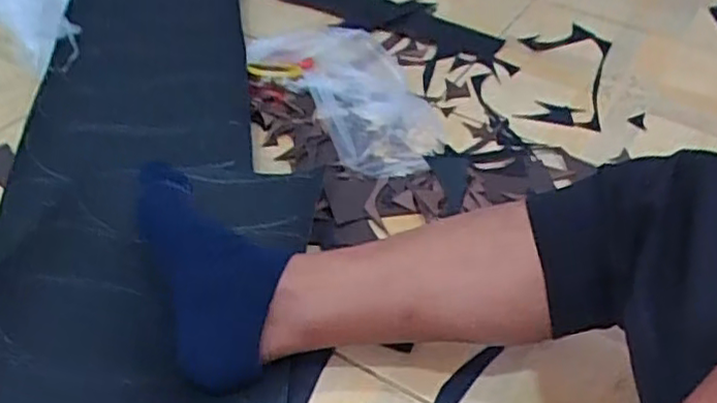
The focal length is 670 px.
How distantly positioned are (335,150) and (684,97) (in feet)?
1.581

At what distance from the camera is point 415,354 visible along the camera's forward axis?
57.6 cm

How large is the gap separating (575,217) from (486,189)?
0.228 m

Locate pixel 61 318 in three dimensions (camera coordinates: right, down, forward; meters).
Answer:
(-0.244, 0.096, 0.549)

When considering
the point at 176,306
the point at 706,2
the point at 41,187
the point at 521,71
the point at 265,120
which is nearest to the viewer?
the point at 176,306

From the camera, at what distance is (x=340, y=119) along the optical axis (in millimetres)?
832

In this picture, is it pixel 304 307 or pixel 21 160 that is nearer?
pixel 304 307

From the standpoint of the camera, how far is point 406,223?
2.307ft

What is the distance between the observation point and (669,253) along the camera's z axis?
0.484m

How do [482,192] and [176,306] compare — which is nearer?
[176,306]

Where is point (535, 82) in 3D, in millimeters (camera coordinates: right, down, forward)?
(242, -163, 912)

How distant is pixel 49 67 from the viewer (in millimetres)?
879

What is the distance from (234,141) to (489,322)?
0.399 meters

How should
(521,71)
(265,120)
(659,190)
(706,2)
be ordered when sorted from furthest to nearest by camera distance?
1. (706,2)
2. (521,71)
3. (265,120)
4. (659,190)

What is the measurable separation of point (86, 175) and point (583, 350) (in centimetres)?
52.5

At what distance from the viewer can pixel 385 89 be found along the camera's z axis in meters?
0.844

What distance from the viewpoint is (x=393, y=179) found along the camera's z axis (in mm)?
744

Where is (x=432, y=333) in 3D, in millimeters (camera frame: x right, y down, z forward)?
(59, 105, 530)

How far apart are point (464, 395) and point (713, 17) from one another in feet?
2.808

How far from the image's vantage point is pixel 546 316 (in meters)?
0.517

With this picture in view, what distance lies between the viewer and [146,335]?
0.570 meters

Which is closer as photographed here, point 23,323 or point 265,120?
point 23,323

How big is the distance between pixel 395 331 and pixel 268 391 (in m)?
0.115
